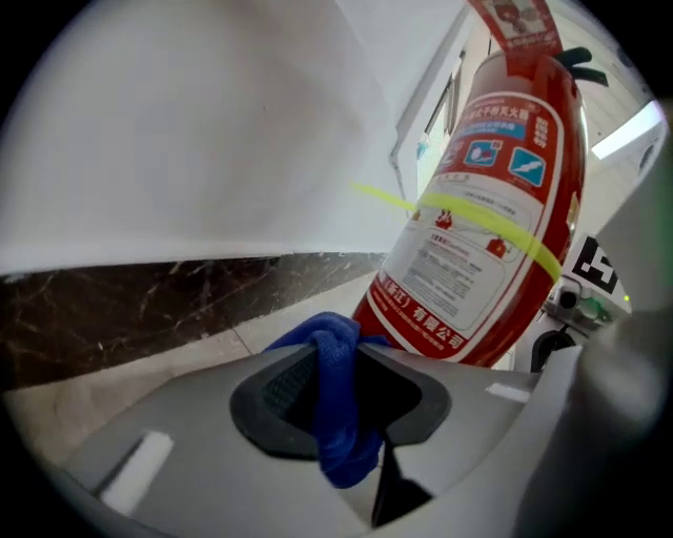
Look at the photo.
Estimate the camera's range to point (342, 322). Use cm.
I'd estimate 10.3 cm.
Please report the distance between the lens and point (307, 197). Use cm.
I'd say 15.4 cm.
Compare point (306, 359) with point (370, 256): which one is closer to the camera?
Point (306, 359).
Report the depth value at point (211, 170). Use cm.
7.3 cm, roughly.
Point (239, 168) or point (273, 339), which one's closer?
Pretty sure it's point (239, 168).
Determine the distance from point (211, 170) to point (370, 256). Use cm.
Looks like 45.0 cm.
